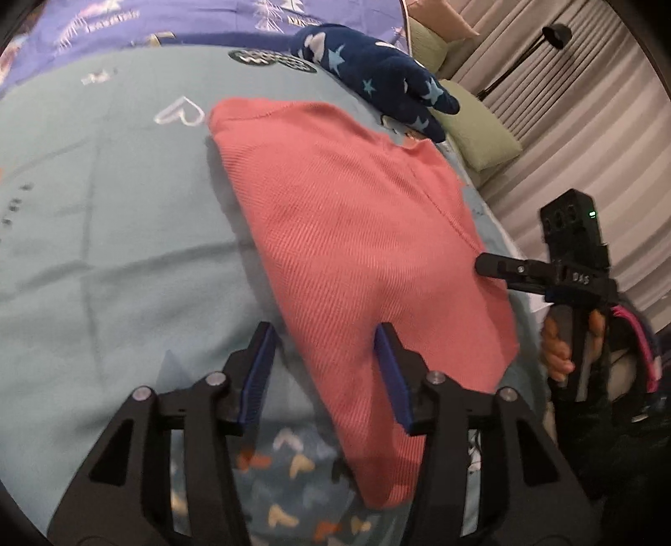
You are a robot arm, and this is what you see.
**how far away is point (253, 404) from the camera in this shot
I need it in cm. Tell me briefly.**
Roughly 7.3 cm from the viewpoint.

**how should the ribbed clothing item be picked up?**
pinch a fold of the fabric gently and lift slowly so it doesn't snag or stretch.

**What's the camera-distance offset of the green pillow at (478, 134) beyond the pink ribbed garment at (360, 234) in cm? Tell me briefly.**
My estimate is 68.1 cm.

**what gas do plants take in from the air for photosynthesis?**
carbon dioxide

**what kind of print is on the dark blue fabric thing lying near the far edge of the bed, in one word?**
stars

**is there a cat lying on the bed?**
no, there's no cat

